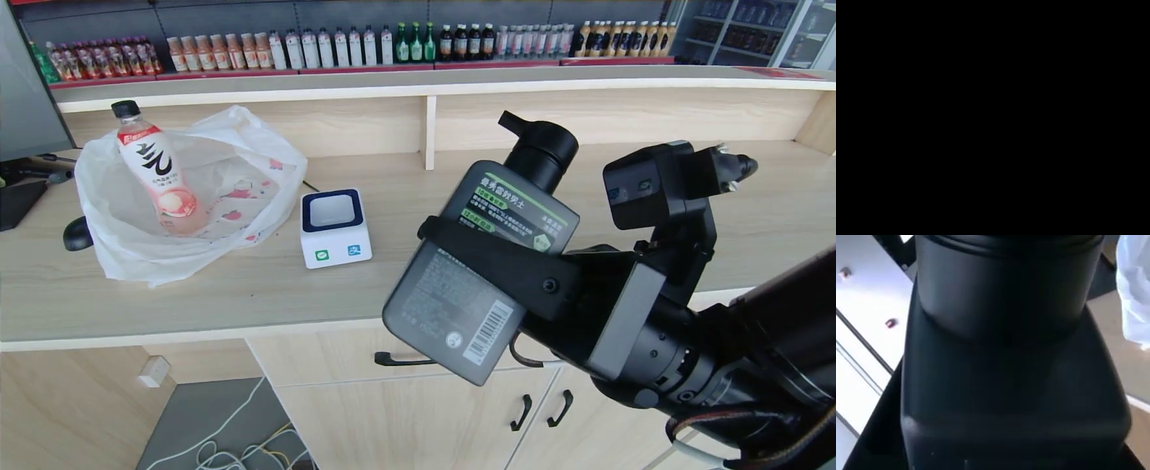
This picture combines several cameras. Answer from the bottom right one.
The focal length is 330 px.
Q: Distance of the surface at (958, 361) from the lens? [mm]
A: 61
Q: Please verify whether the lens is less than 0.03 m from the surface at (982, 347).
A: No.
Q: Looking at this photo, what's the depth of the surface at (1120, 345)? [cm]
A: 64.3
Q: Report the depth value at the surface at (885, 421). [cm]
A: 8.1
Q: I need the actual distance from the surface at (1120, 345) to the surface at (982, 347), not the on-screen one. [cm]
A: 62.6
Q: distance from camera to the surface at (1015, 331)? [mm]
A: 63
